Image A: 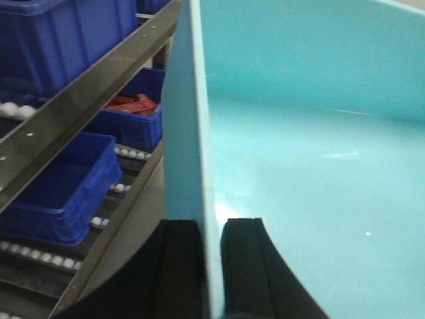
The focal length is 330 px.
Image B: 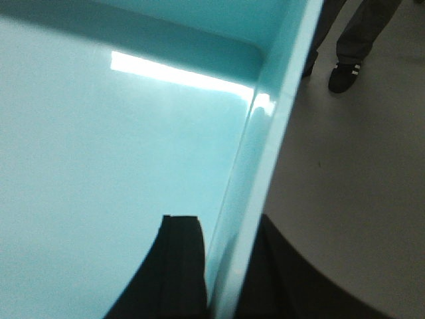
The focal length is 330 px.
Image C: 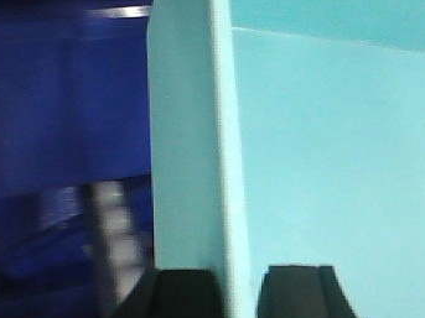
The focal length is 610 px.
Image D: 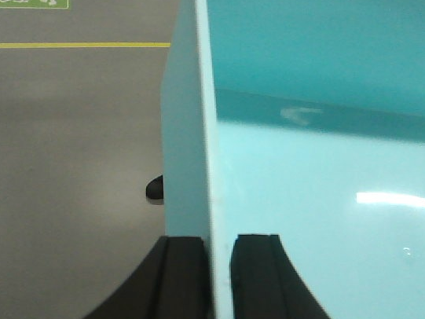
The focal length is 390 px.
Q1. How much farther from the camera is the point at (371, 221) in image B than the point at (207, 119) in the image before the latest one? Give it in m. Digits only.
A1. 1.136

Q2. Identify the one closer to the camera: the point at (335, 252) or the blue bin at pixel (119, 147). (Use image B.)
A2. blue bin at pixel (119, 147)

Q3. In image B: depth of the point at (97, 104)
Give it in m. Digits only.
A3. 0.195

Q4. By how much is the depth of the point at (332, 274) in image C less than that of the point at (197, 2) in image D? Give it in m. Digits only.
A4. 0.045

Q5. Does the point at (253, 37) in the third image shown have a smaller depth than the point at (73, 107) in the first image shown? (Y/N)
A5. Y.

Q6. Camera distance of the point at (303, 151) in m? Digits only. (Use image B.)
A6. 1.247

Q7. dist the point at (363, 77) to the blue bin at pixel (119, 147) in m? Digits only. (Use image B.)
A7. 1.403

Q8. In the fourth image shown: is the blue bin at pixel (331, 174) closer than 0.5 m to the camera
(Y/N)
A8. Y.

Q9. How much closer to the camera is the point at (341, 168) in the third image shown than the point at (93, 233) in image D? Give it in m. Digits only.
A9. 1.115

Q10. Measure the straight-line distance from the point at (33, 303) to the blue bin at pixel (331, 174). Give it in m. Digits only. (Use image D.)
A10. 1.238

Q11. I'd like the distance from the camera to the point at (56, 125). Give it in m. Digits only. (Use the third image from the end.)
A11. 0.193

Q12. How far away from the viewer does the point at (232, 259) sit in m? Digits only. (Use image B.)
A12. 0.089

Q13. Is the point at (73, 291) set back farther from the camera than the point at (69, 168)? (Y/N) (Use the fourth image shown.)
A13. N.

